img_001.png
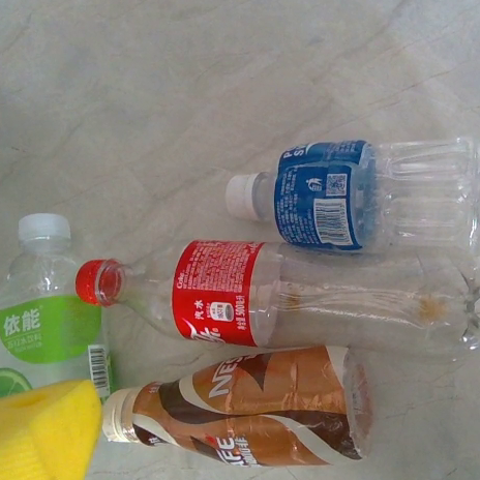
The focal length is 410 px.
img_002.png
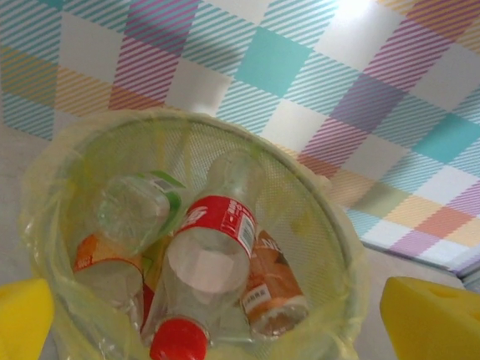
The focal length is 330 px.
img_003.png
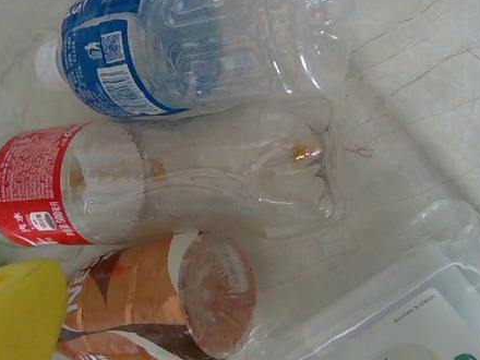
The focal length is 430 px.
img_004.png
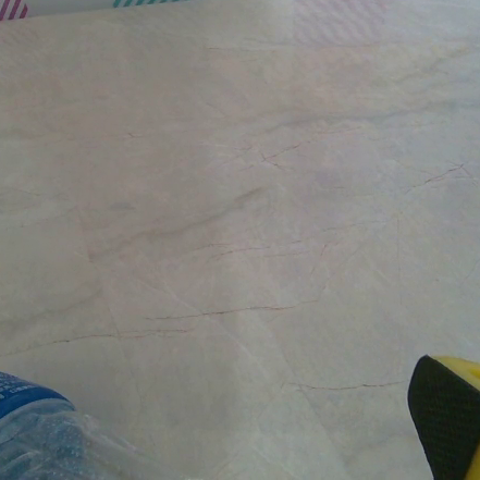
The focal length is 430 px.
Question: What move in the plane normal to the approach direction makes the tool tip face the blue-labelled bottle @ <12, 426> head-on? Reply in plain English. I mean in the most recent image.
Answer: The planar move that aligns the end effector with the blue-labelled bottle @ <12, 426> is 4.8 cm left and 2.3 cm down.

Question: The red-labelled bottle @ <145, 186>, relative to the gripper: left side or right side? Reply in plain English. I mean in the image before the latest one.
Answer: Aligning the TCP with the red-labelled bottle @ <145, 186> requires a shift to the left.

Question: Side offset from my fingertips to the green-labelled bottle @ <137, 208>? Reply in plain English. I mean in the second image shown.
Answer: I need to move sideways to line up with the green-labelled bottle @ <137, 208>, and the move is 6.2 cm left.

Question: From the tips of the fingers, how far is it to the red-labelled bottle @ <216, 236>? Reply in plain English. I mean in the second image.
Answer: The Euclidean distance from the gripper fingertips to the red-labelled bottle @ <216, 236> is 13.7 cm.

